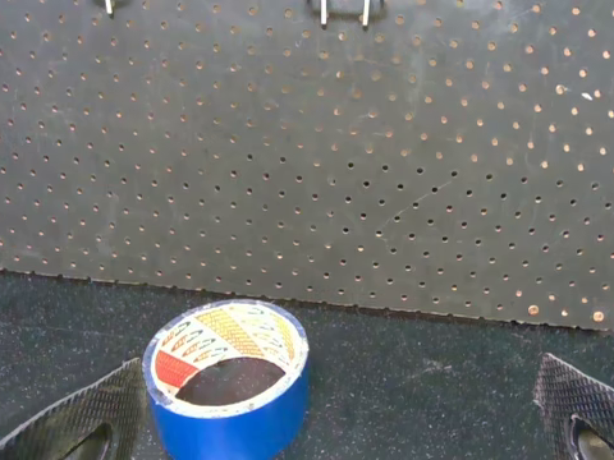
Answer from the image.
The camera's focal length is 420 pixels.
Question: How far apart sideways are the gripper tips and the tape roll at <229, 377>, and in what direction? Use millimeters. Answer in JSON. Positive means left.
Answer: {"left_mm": 79}

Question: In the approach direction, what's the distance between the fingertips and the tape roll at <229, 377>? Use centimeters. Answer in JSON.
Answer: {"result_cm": 12.8}

